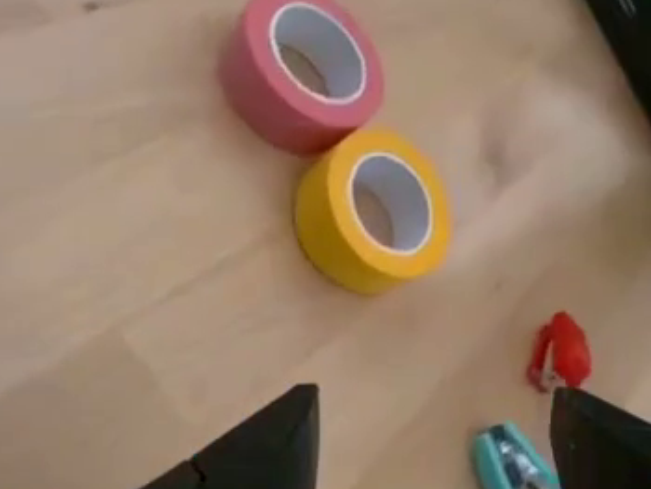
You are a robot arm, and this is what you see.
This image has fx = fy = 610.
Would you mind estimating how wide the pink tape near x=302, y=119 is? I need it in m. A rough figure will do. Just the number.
0.06
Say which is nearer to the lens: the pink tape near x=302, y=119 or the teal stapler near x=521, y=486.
pink tape
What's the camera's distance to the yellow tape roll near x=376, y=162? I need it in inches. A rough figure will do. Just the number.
9
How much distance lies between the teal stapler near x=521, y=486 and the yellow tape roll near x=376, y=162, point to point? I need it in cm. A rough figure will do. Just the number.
15
